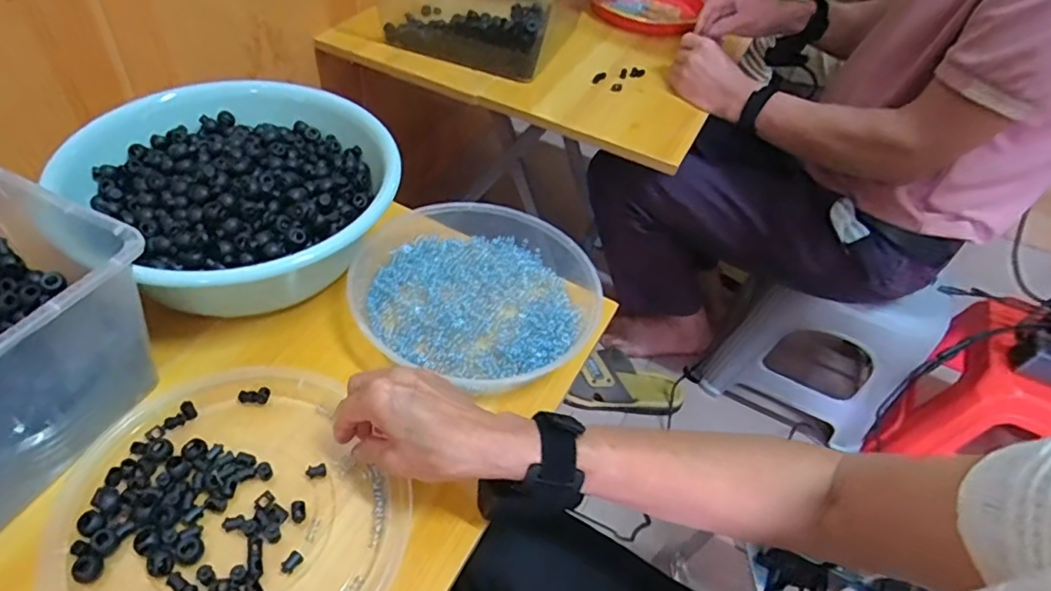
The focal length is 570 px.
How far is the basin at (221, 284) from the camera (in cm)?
56.0
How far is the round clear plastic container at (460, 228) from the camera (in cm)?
54.5
